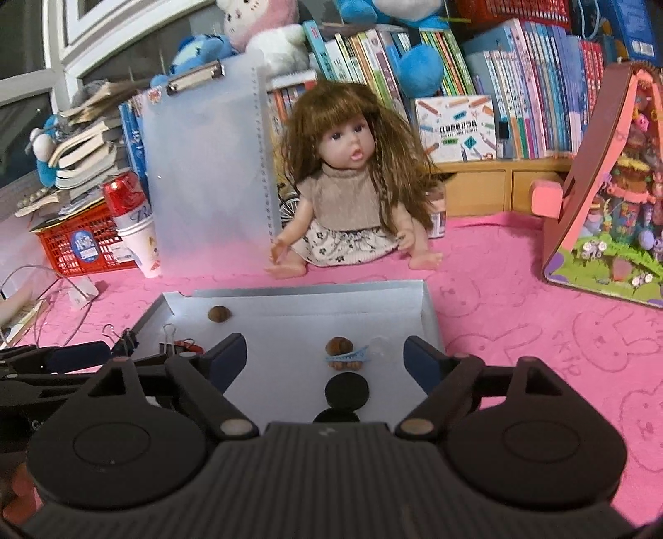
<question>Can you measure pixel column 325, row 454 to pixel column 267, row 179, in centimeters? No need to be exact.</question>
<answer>39 cm.</answer>
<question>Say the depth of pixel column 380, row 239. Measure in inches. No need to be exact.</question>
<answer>16 in.</answer>
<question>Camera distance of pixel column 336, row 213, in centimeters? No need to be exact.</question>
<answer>39 cm.</answer>
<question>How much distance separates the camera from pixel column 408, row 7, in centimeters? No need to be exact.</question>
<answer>35 cm.</answer>
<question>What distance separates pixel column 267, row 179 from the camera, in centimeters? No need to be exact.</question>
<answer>40 cm.</answer>
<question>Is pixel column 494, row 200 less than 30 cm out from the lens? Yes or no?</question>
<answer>No.</answer>
